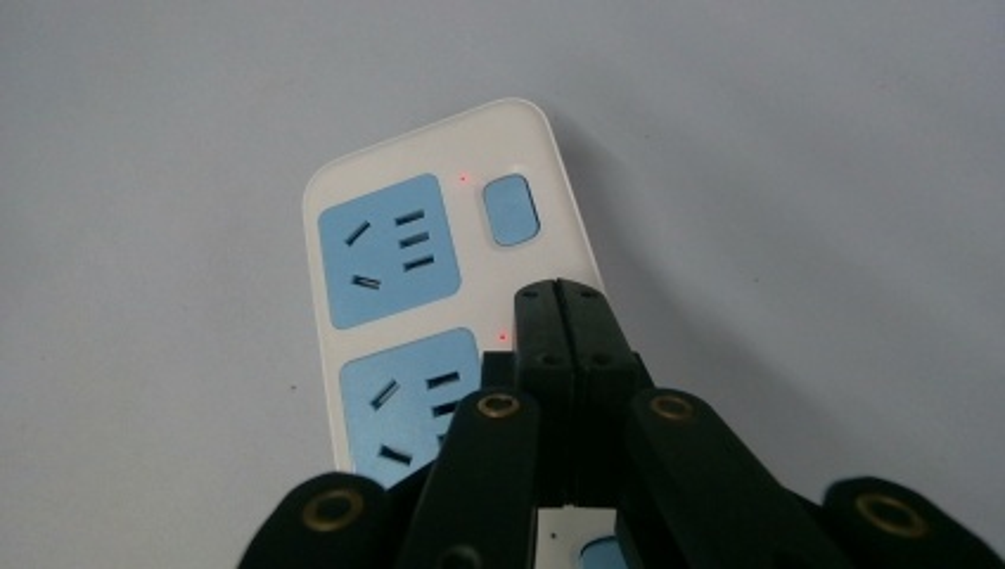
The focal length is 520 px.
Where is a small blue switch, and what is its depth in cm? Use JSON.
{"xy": [515, 221], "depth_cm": 12.3}
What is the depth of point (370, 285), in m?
0.127
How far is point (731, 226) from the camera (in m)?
0.139
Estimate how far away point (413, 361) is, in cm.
11.9
